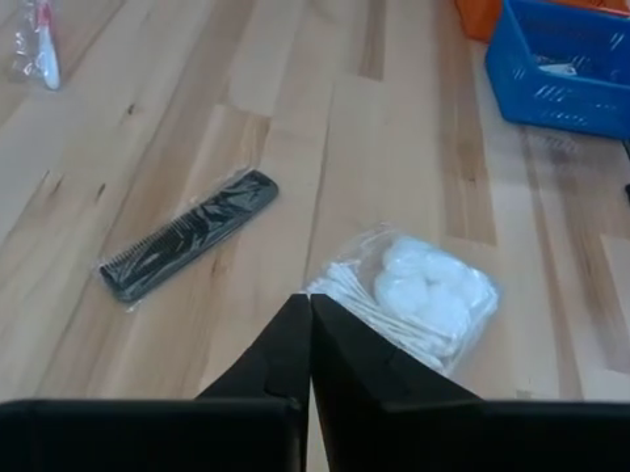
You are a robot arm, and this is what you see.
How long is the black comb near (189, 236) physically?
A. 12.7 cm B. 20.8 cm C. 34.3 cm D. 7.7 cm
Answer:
A.
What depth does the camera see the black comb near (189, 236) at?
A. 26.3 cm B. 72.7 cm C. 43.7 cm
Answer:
A.
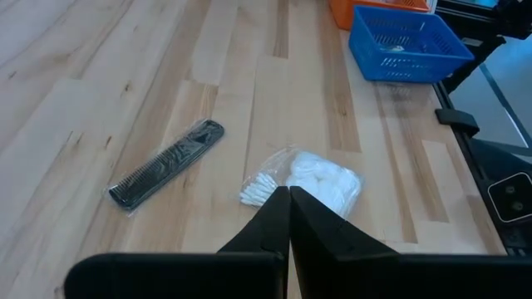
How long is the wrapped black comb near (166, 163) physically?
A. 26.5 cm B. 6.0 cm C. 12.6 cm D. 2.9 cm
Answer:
C.
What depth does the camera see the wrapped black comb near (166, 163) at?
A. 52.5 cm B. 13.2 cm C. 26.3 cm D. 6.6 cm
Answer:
C.
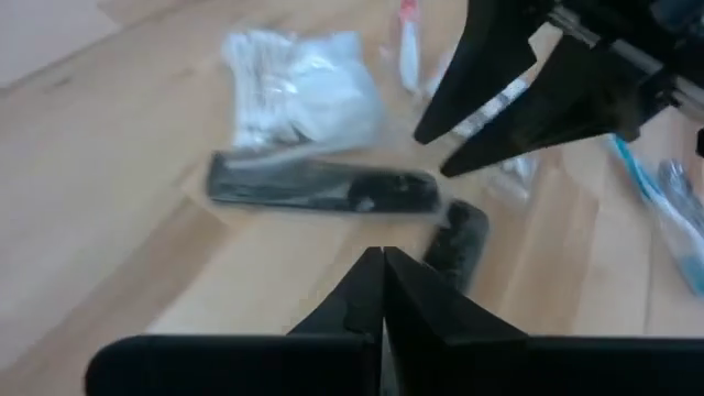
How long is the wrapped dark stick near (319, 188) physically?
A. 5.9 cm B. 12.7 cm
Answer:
B.
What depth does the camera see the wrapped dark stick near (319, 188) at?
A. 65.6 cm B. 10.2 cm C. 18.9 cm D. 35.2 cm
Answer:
C.
